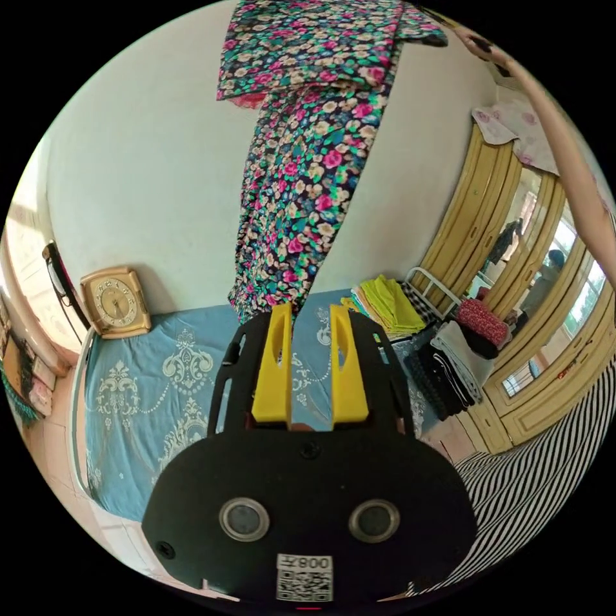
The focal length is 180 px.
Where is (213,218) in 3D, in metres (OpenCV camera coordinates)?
(-0.595, -0.565, 0.971)

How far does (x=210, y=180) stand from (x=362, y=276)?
1533 mm

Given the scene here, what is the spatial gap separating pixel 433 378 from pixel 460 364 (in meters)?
0.230

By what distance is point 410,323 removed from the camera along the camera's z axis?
1.177m

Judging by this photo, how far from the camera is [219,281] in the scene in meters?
1.261

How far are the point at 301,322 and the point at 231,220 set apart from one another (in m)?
0.853

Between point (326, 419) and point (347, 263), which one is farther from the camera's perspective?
point (347, 263)

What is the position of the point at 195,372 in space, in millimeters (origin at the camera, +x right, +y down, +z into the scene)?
(-639, 361, 873)

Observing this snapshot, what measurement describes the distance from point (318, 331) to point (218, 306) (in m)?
0.795

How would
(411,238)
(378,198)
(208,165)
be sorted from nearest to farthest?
(208,165) < (378,198) < (411,238)

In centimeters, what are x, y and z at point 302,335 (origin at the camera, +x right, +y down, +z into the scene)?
(-3.6, 18.6, 123.3)

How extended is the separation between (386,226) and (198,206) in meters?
1.510

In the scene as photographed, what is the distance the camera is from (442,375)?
1024 mm

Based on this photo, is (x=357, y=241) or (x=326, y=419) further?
(x=357, y=241)

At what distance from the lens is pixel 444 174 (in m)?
1.293

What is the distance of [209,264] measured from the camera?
3.770 feet

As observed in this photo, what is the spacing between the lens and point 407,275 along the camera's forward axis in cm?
213.5

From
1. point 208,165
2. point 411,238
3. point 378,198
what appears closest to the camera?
point 208,165

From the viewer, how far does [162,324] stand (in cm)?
106.3

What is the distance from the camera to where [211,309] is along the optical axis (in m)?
1.258

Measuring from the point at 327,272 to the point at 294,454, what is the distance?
156.6 centimetres

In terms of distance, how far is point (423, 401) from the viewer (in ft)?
3.128

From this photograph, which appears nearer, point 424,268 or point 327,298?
point 327,298
